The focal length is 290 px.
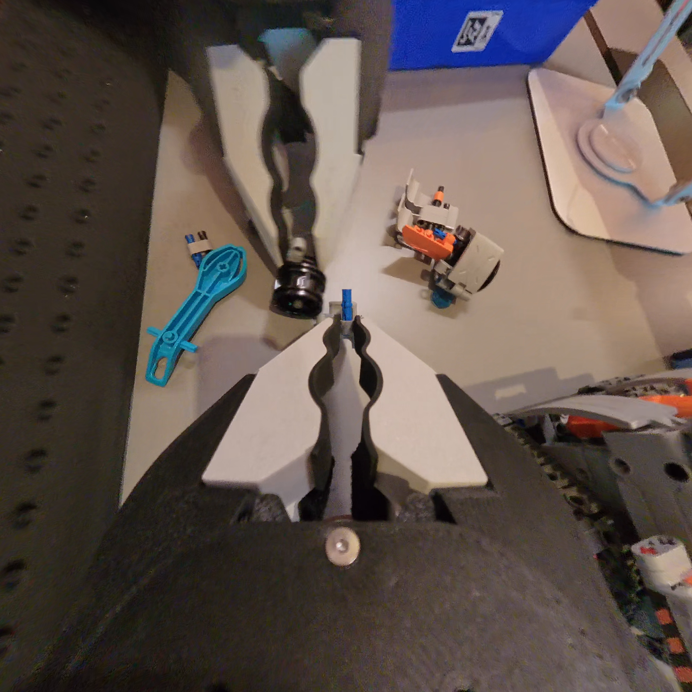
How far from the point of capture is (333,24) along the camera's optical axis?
0.121 metres

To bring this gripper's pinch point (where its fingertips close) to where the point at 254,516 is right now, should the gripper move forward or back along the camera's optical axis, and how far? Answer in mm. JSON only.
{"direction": "back", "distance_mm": 94}

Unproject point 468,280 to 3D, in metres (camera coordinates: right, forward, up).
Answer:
(0.083, 0.198, 0.045)

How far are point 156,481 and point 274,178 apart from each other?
0.147m

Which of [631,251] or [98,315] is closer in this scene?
[98,315]

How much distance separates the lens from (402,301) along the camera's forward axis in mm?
213

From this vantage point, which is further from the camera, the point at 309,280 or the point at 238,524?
the point at 309,280

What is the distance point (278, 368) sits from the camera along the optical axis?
0.096 m

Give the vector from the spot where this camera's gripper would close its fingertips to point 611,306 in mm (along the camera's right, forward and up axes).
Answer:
(229, 99, 19)

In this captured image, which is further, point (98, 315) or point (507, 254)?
point (507, 254)

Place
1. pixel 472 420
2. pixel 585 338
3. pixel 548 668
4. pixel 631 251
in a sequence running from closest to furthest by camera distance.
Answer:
pixel 548 668
pixel 472 420
pixel 585 338
pixel 631 251

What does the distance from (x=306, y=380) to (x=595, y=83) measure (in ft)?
1.726

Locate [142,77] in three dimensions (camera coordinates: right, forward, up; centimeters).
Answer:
(-14.4, 20.6, 19.1)

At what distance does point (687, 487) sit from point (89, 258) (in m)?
0.273

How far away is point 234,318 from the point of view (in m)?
0.186

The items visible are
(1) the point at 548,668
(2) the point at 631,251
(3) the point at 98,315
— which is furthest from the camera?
(2) the point at 631,251

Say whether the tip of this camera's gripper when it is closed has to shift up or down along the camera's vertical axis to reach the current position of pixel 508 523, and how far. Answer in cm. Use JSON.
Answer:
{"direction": "down", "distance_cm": 4.9}

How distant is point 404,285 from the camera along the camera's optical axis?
0.714 ft

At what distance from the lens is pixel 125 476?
151 mm

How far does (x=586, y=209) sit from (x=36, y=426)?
432mm

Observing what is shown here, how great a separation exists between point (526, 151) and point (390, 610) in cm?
38.2

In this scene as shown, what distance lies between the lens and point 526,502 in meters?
0.060

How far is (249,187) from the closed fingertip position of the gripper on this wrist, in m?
0.084

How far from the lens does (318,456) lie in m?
0.070

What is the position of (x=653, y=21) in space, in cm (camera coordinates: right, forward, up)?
(46.1, 43.5, 48.7)

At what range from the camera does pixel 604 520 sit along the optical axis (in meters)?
0.113

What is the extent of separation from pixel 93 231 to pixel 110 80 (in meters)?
0.118
